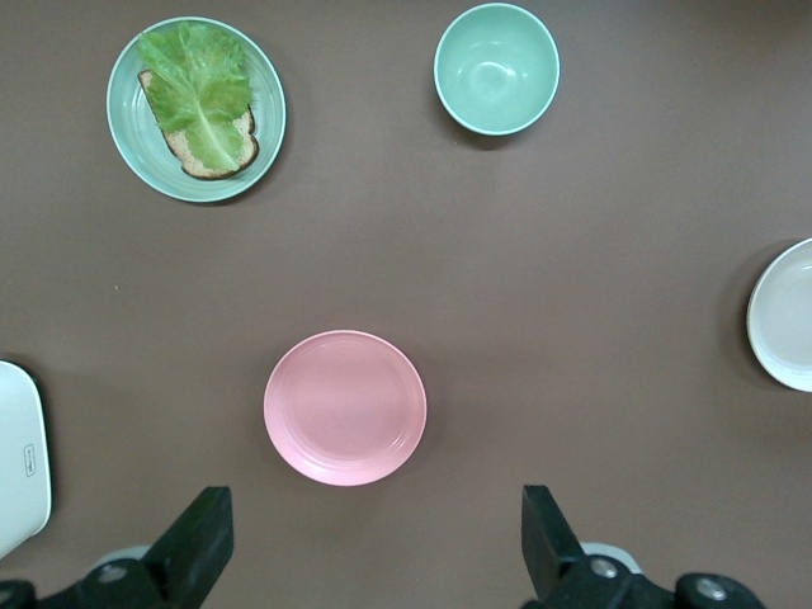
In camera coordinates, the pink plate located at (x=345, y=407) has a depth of 62.3 centimetres.
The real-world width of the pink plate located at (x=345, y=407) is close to 20.0 centimetres.
